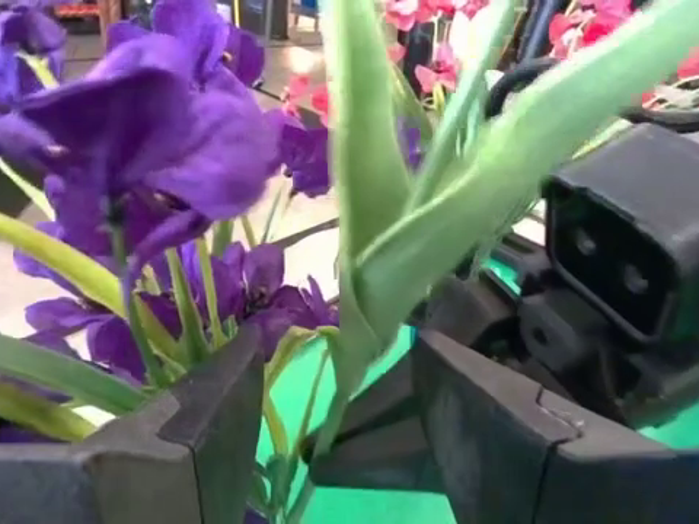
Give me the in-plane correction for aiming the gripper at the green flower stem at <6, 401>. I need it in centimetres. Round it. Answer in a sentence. 8 cm left and 1 cm down should do it.
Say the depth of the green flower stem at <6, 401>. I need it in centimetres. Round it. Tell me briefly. 11 cm from the camera.
